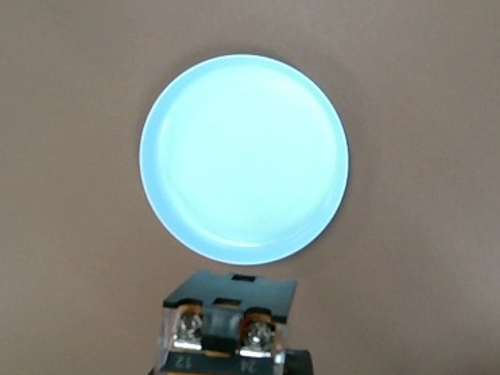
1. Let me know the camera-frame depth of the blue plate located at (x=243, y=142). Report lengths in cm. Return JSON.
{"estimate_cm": 47.2}
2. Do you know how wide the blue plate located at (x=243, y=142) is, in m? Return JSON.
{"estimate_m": 0.185}
